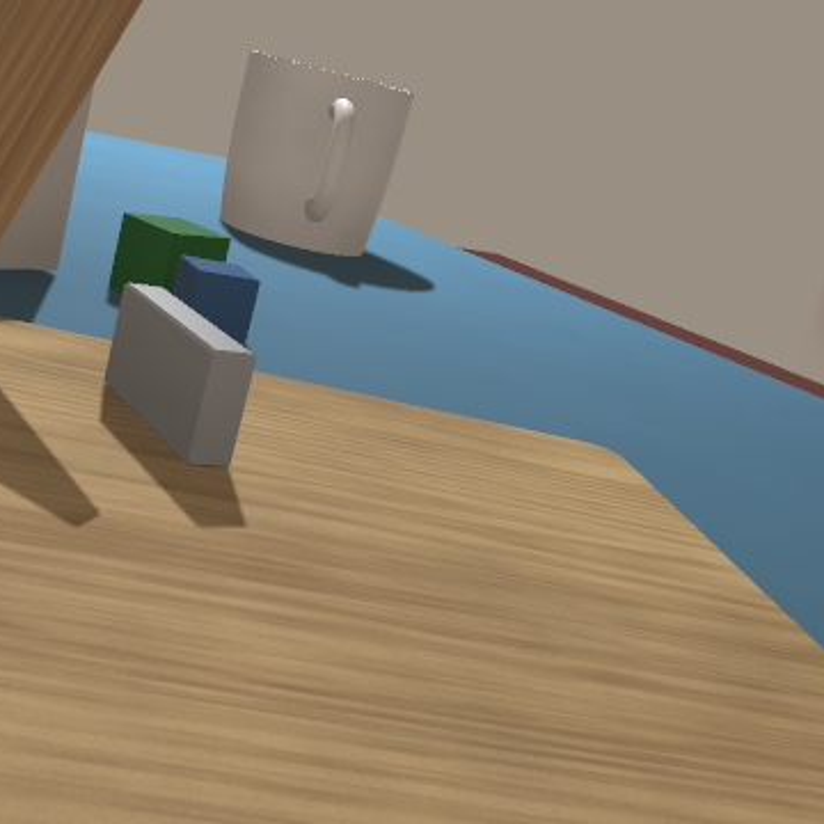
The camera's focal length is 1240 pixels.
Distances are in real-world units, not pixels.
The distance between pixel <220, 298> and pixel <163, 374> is 11.7 cm.
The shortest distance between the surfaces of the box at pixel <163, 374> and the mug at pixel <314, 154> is 29.5 cm.
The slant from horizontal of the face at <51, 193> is 90°.
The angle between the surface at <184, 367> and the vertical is 0°.
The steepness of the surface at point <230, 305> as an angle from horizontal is 90°.
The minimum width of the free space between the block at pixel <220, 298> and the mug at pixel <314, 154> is 18.9 cm.
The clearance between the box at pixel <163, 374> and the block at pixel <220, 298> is 7.8 cm.
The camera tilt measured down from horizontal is 14°.
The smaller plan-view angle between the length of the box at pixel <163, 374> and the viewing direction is 38°.
